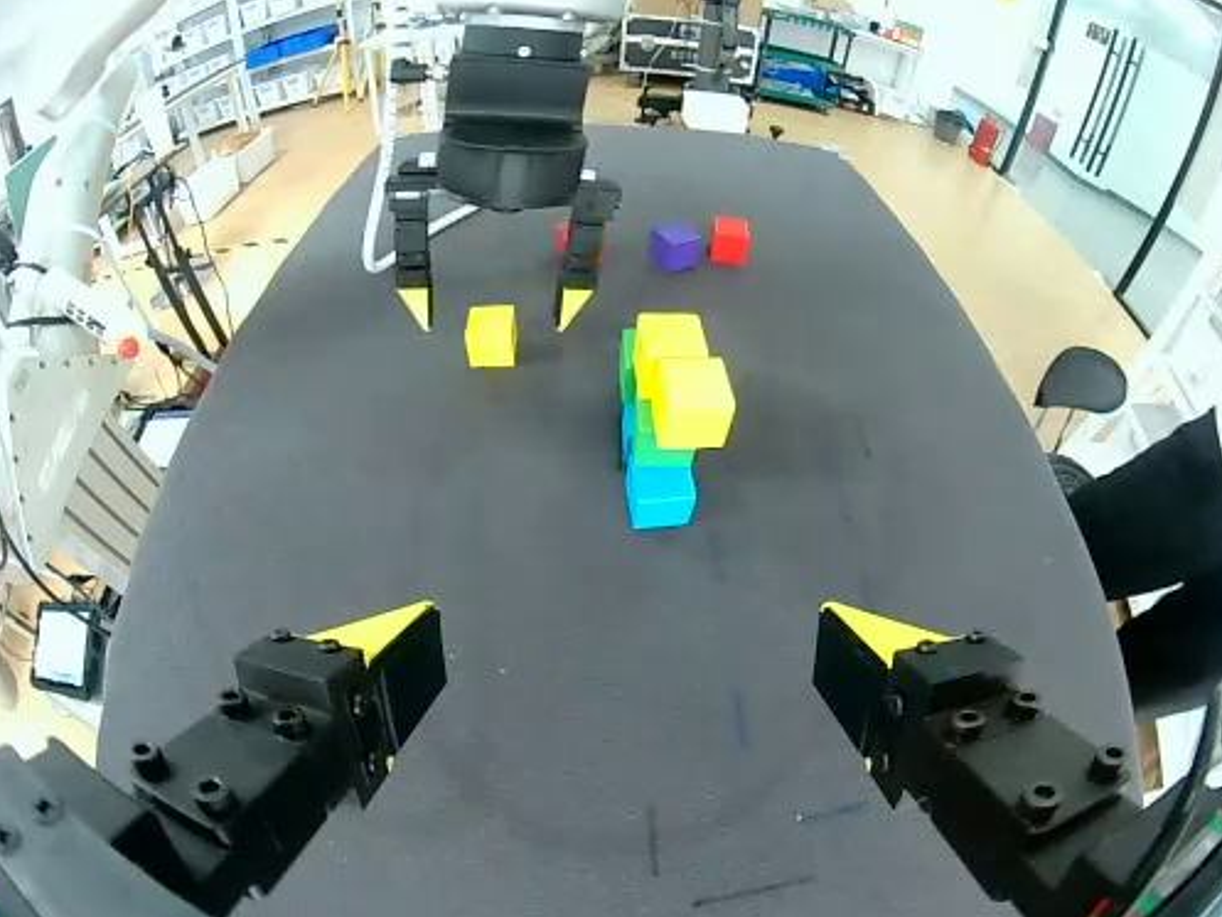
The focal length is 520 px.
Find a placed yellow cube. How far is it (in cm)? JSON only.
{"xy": [667, 335], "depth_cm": 24.1}
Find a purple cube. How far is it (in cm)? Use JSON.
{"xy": [677, 244], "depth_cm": 40.0}
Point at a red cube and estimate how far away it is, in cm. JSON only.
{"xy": [733, 237], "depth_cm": 41.7}
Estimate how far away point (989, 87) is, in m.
3.021
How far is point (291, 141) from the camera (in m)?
2.482
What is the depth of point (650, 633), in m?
0.239
